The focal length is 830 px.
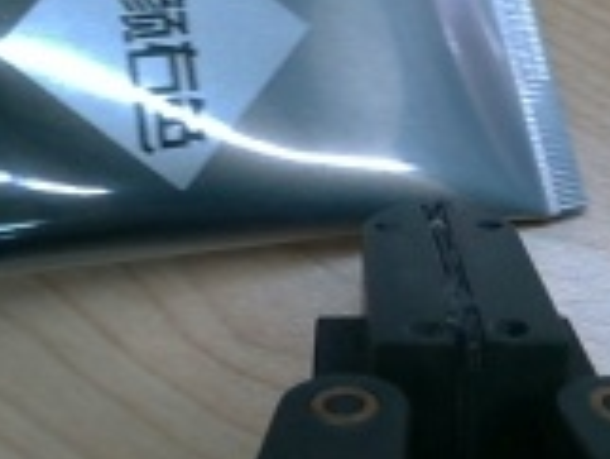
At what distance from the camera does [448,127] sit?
0.116m

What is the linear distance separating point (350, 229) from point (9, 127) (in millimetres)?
47

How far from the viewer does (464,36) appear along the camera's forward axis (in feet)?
0.390

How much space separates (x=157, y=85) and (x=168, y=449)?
51mm

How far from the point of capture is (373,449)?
0.210ft

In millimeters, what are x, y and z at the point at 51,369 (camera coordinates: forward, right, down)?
(123, -37, 20)

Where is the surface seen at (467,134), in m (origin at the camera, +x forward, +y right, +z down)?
(0.116, 0.023, -0.014)

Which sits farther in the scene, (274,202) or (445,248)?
(274,202)

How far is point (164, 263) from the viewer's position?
124 millimetres

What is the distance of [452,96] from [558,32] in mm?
24

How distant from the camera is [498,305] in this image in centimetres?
7.9

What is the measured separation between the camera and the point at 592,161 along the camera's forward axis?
0.121 meters

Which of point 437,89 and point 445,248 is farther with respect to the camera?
point 437,89

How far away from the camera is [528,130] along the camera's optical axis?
4.66 inches

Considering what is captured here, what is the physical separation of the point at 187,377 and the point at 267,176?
0.105 ft

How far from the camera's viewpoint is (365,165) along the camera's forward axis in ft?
0.373

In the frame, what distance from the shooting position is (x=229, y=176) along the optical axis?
0.363 ft

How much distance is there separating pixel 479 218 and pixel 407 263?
0.096 feet

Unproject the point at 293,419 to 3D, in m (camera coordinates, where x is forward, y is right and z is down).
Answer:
(0.068, -0.001, 0.016)

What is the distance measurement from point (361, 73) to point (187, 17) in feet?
0.081
